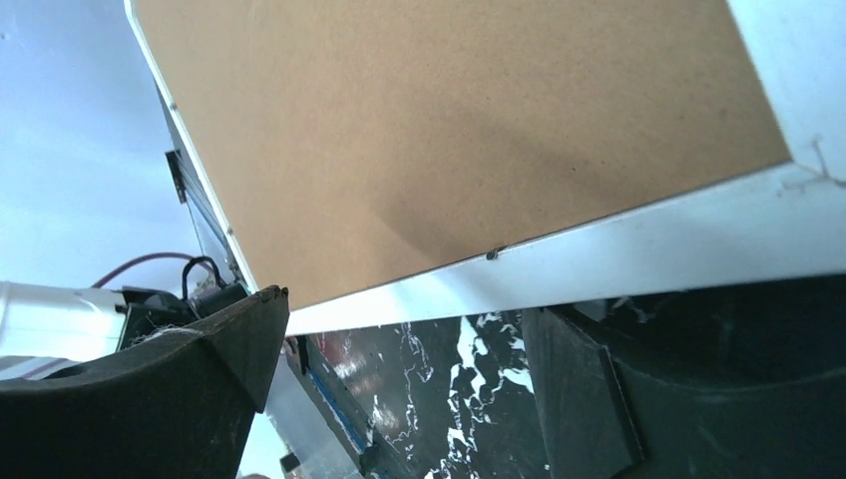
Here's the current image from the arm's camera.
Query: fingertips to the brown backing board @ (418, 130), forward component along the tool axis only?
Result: 4.3 centimetres
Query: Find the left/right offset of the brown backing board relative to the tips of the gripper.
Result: right by 0.7 centimetres
